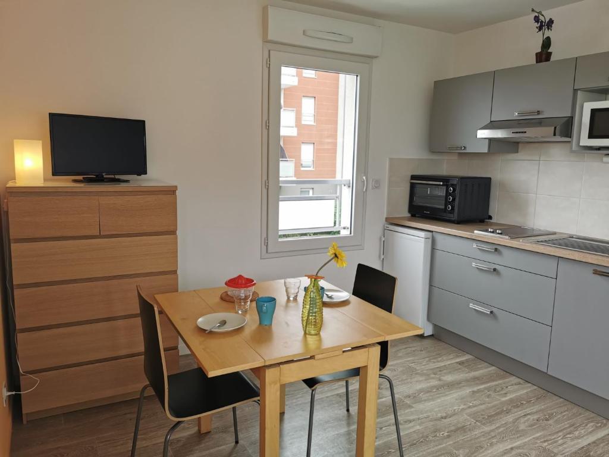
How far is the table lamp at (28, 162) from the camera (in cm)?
262.9
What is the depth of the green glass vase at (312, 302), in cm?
202.7
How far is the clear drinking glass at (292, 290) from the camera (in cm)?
249.0
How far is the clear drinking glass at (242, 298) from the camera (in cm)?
229.3
